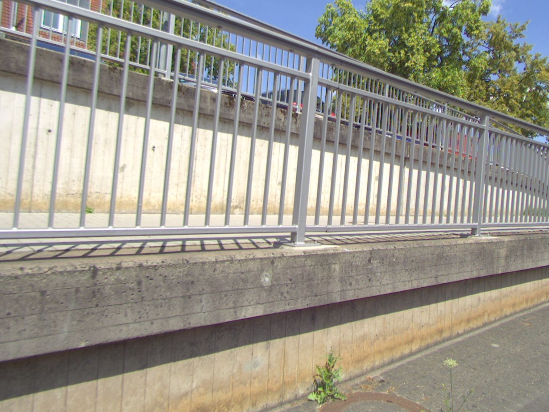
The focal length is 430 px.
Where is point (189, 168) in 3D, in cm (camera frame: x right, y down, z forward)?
(-121, -52, 623)

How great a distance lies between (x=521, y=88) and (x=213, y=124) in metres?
20.4

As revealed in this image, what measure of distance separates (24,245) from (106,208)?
11.5ft

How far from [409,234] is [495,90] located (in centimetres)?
2131

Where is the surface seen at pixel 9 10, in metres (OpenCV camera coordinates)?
(-1.12, -0.80, 1.86)

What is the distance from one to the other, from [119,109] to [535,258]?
5.34 m

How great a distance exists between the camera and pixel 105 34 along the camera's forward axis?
209 centimetres

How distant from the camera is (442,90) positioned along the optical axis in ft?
12.3

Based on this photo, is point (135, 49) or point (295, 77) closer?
point (135, 49)

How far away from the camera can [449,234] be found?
4325mm

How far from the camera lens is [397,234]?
3.99m

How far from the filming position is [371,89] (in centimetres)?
320

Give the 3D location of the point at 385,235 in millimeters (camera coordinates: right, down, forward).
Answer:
(1001, 252, 3837)

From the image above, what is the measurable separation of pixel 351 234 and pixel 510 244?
1978 mm

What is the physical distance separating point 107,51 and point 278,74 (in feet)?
3.55

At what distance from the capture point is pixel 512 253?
4.43m

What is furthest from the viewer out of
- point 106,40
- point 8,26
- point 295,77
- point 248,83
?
point 295,77

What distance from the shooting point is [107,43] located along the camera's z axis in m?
2.10

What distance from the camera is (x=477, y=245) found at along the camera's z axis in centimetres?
398

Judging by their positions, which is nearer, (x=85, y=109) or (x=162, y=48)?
(x=162, y=48)

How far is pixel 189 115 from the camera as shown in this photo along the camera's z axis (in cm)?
619

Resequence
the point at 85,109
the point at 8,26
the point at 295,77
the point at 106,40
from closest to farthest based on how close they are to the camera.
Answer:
the point at 8,26 → the point at 106,40 → the point at 295,77 → the point at 85,109
